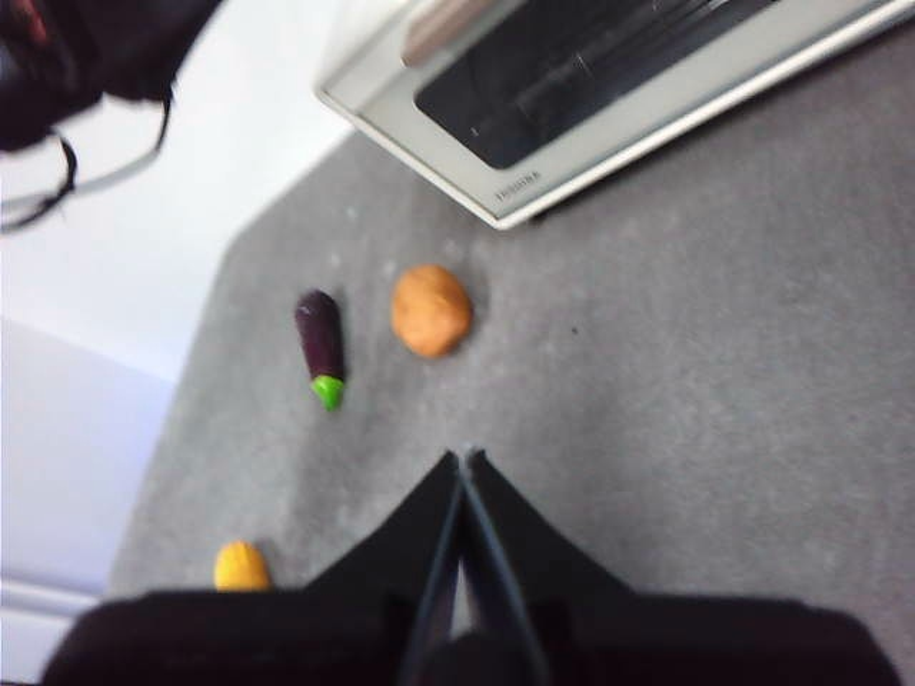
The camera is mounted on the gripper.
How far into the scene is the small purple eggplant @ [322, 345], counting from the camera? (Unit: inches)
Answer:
Roughly 25.3 in from the viewpoint.
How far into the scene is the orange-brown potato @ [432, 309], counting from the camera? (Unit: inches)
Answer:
Roughly 19.3 in from the viewpoint.
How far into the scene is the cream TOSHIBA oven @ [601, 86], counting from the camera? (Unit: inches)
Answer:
Roughly 15.3 in from the viewpoint.
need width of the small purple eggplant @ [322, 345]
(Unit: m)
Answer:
roughly 0.039 m
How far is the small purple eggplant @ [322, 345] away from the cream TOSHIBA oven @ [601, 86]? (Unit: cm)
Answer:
About 37.5 cm.
